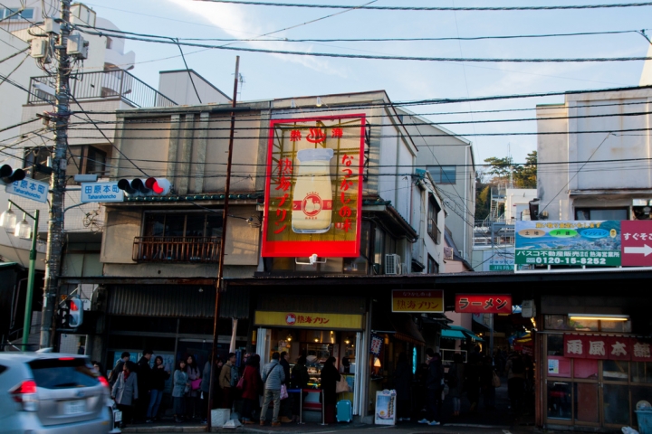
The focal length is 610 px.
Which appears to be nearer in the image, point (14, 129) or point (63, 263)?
point (63, 263)

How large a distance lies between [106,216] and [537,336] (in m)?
14.2

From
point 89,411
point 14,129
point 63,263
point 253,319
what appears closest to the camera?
point 89,411

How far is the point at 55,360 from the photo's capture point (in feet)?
28.7

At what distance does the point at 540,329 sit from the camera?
15586 millimetres

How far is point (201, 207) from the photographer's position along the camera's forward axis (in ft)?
62.8

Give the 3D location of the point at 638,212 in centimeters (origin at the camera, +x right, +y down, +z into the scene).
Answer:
(891, -14, 1741)

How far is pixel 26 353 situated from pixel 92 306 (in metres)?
11.8

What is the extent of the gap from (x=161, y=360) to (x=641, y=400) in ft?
40.7

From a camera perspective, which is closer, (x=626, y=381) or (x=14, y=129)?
(x=626, y=381)

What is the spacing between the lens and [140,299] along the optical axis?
20.0 meters

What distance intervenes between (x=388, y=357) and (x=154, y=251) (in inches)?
339

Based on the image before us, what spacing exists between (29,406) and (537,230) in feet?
37.9

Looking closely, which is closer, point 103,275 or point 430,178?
point 103,275

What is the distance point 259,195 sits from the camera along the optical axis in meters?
19.2

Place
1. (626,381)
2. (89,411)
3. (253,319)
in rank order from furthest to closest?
1. (253,319)
2. (626,381)
3. (89,411)

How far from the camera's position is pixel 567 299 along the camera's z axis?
15.4 m

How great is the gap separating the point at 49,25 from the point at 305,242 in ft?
29.2

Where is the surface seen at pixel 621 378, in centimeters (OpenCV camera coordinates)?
(719, 393, 1488)

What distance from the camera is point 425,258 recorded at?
26891 millimetres

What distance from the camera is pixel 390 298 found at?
18.8 meters

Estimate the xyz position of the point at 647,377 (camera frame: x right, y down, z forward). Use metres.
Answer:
(7.73, 3.86, 14.68)

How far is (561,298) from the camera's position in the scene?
50.7ft
